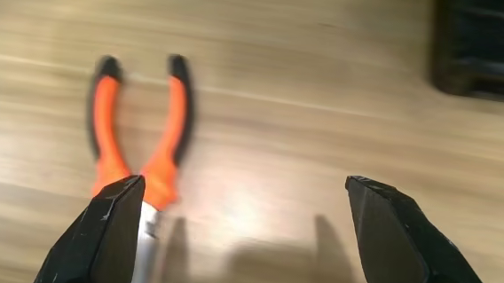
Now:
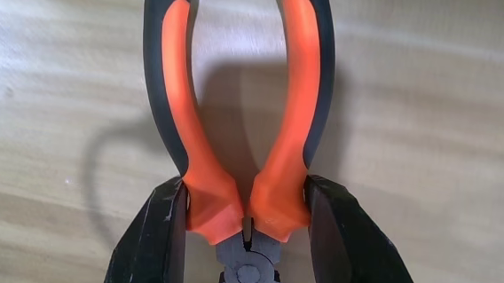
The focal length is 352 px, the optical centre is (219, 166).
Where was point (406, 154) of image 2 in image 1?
[247, 157]
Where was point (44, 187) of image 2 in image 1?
[21, 175]
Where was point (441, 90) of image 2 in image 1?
[265, 120]
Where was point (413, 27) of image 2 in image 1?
[248, 88]
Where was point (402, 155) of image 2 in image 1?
[244, 157]
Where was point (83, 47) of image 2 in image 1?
[64, 95]
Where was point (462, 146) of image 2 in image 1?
[280, 152]
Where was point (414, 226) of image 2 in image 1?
[254, 202]
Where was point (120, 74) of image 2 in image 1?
[82, 109]
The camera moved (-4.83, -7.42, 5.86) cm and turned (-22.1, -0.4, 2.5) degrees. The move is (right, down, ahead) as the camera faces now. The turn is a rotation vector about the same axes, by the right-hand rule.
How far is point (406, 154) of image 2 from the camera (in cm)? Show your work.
In image 1: (247, 157)
Lens distortion: small
Without the rotation = (247, 157) rotated by (22.1, 0.4, -2.5) degrees = (249, 11)
Shift in x = 249 - 406 = -157 px
Pixels from centre = 249 - 219 = 30 px
Depth = (focal length * move right - pixels from centre * move ahead) / shift = (352 * (-4.83) - 30 * 5.86) / (-157) = (-1700.16 - 175.8) / (-157) = -1875.96 / (-157) = 11.9 cm
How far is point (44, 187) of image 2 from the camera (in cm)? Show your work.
In image 1: (21, 175)
Lens distortion: small
Without the rotation = (21, 175) rotated by (22.1, 0.4, -2.5) degrees = (9, 43)
Shift in y = 43 - 187 = -144 px
Pixels from centre = 43 - 166 = -123 px
Depth = (focal length * move down - pixels from centre * move ahead) / shift = (352 * (-7.42) - (-123) * 5.86) / (-144) = (-2611.84 - (-720.78)) / (-144) = -1891.06 / (-144) = 13.1 cm
